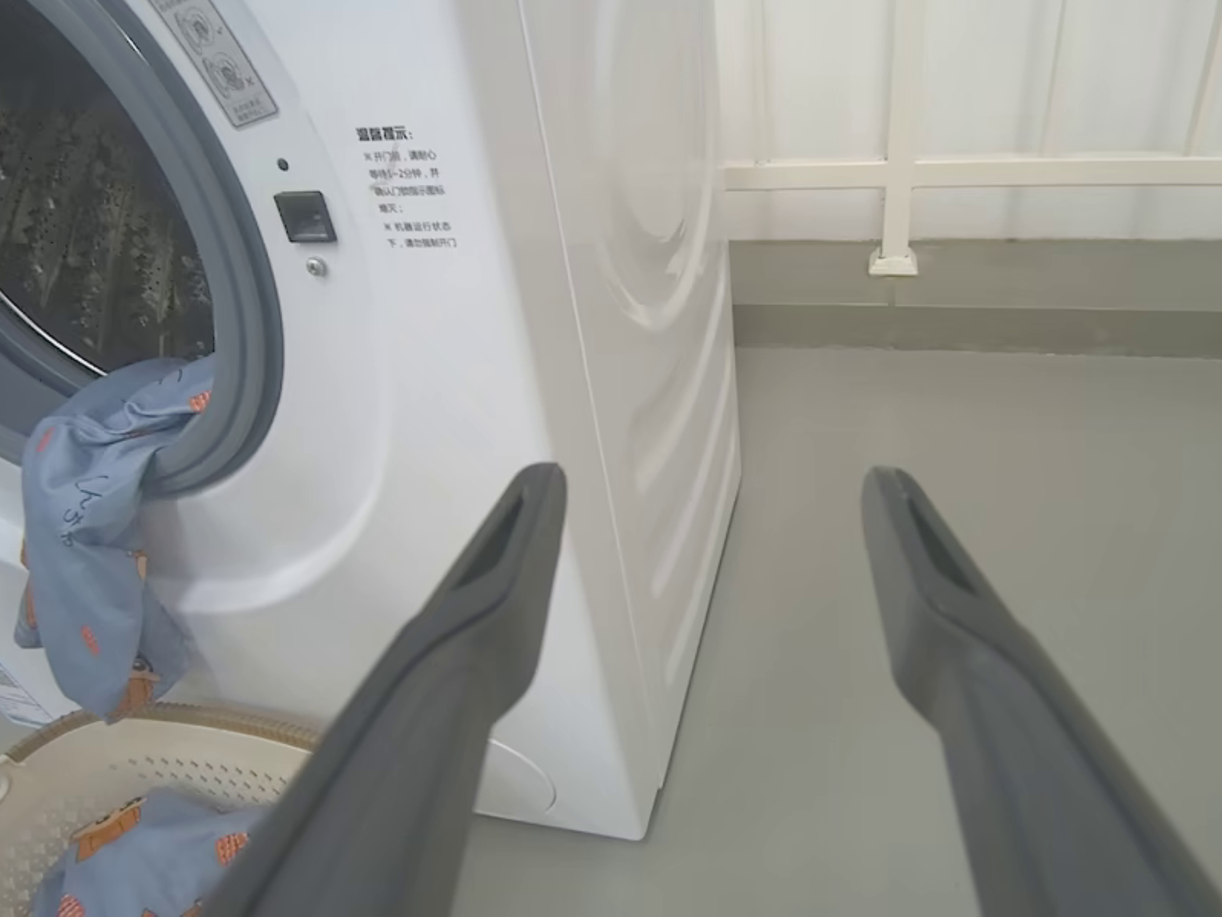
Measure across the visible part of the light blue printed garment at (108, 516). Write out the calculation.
Actual size: about 21.3 cm
Endpoints: (91, 711), (121, 369)
Apparent size = sqrt((121 - 91)^2 + (711 - 369)^2) = 343 px
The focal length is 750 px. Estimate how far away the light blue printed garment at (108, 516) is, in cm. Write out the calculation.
Depth = focal length * actual size / apparent size = 750 * 21.3 / 343 = 46.6 cm
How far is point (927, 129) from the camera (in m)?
1.127
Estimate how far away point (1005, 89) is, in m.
1.076
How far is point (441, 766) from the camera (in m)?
0.067
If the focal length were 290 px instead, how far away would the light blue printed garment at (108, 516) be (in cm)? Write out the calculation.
Depth = focal length * actual size / apparent size = 290 * 21.3 / 343 = 18.0 cm
